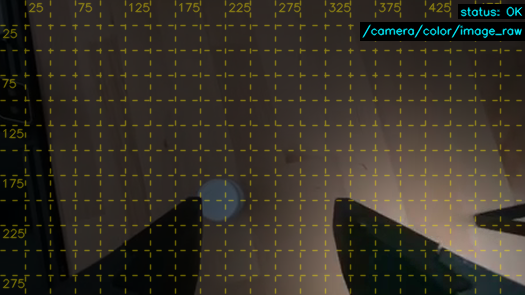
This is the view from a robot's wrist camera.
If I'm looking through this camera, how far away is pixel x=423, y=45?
From where the picture was taken, pixel x=423, y=45 is about 36.3 cm away.
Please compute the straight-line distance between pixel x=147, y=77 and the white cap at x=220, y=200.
In the real scene, pixel x=147, y=77 and the white cap at x=220, y=200 are separated by 16.2 cm, point to point.
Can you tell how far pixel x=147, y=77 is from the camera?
The distance between the lens and pixel x=147, y=77 is 37.7 cm.
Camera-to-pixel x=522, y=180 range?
As far as I can tell, pixel x=522, y=180 is 34.1 cm from the camera.
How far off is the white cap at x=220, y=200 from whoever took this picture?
As far as I can tell, the white cap at x=220, y=200 is 29.8 cm from the camera.
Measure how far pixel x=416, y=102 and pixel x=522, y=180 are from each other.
The direct distance between pixel x=416, y=102 and pixel x=522, y=180 works out to 11.2 cm.
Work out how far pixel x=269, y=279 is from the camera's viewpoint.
The estimated depth of pixel x=269, y=279 from the camera is 34.4 cm.
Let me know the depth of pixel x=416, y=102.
The z-distance from the camera to pixel x=416, y=102 is 35.7 cm.
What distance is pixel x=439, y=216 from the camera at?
As far as I can tell, pixel x=439, y=216 is 34.2 cm from the camera.
